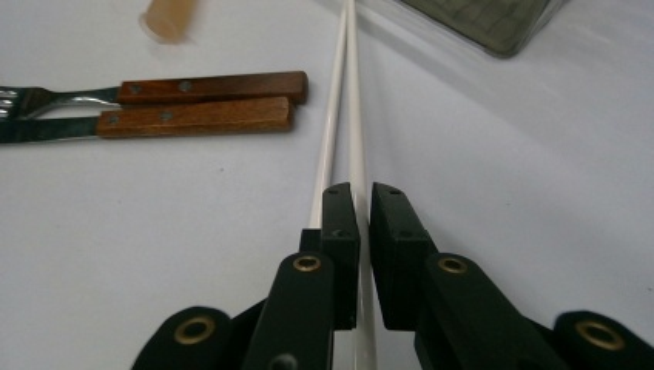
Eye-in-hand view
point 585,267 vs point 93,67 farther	Point 93,67.
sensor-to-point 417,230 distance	73 millimetres.
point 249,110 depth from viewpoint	159 millimetres.
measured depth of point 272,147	161 millimetres.
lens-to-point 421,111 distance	161 millimetres.
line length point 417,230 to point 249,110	113 millimetres.
